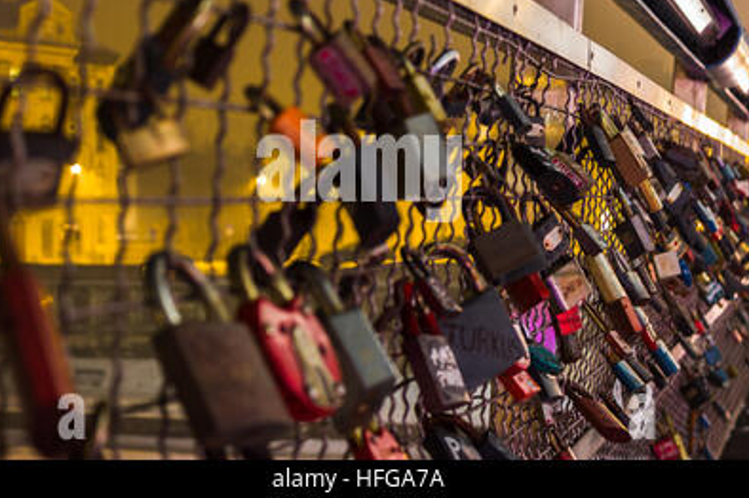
Input: I'd like to know the distance between the padlock near x=31, y=337 and the gold padlock near x=153, y=141.
A. 9.1 cm B. 4.5 cm
Output: A
Input: Who's closer to the camera, the padlock shackle near x=189, y=278 or the padlock near x=31, y=337?
A. the padlock B. the padlock shackle
Output: A
